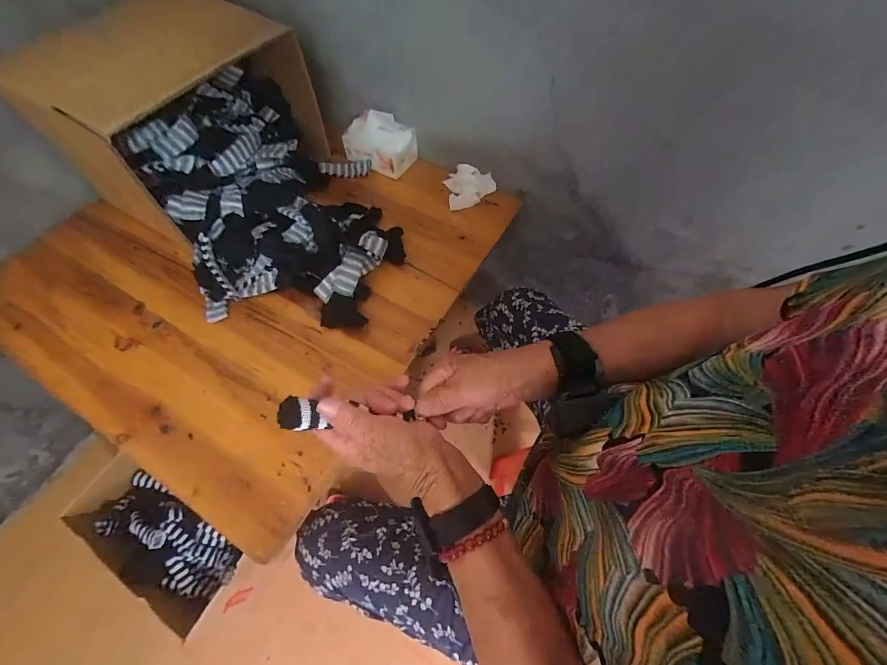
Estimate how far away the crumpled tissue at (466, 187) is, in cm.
79.1
